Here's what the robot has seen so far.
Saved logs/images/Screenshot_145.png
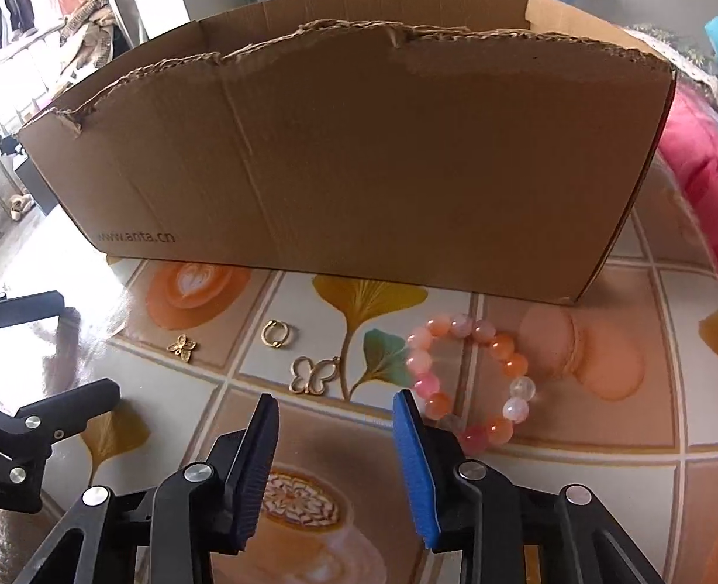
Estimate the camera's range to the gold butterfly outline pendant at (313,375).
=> 140 mm.
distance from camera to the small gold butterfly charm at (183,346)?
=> 155 mm.
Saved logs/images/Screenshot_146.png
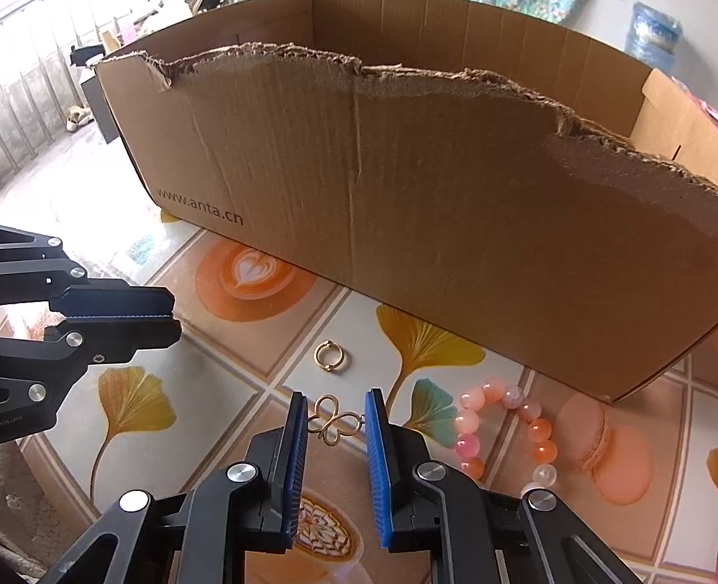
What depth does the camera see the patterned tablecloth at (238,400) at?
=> 140 mm.
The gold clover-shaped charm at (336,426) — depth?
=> 134 mm.
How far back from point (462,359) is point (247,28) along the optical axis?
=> 61 mm.
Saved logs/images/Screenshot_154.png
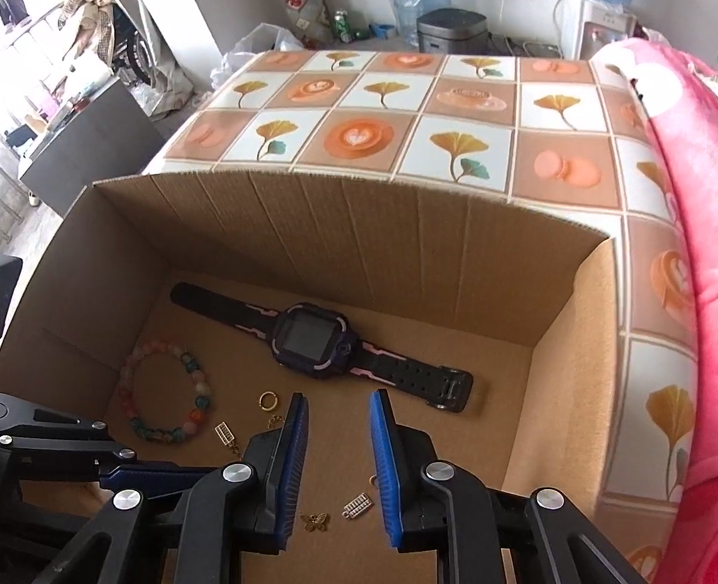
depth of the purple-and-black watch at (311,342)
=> 213 mm.
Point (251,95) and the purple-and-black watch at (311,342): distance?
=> 377 mm.
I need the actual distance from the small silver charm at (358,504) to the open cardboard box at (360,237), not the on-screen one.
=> 143 mm.
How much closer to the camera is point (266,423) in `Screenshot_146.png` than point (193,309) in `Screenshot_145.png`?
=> 34 mm.
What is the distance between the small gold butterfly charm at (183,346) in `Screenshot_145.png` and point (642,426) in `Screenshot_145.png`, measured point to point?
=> 205 mm.
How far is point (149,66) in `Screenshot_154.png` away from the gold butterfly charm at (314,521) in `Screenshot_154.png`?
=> 2006 mm.
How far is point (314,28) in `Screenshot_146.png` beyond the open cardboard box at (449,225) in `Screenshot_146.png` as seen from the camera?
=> 159 mm.
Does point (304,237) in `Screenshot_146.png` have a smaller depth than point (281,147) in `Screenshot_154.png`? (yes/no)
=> Yes.
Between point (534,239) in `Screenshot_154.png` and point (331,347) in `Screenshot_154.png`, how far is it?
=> 130 mm.
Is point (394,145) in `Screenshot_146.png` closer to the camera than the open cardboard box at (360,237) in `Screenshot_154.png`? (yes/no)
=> Yes.
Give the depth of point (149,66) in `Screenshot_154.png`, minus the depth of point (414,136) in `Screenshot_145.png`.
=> 1222 mm.
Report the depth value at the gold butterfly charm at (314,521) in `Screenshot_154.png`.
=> 173 mm.
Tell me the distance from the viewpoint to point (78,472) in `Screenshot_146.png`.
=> 112 mm.
